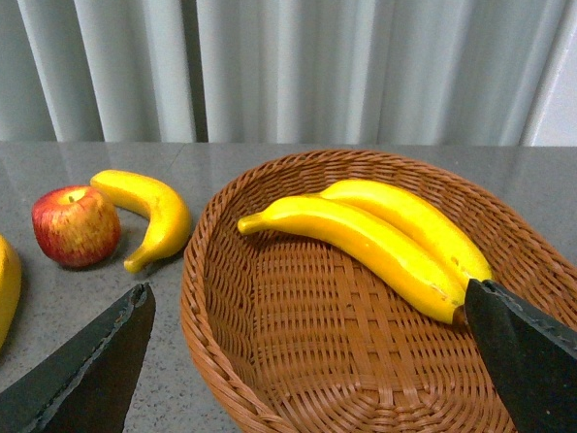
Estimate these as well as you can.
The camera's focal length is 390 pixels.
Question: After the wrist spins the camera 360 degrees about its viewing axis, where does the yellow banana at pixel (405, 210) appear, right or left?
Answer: right

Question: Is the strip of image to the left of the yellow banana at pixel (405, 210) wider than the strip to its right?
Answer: yes

